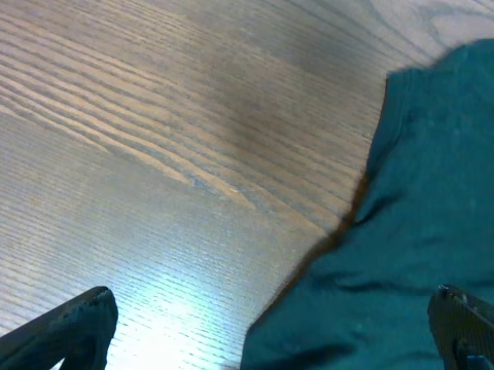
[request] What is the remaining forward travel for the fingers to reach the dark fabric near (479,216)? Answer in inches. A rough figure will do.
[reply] 8
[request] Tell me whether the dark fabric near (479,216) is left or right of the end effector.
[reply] right
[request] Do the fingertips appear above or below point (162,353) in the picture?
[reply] above
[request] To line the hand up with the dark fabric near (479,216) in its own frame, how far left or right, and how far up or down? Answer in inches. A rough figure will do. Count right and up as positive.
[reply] (8, -4)
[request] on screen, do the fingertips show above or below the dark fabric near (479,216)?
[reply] below
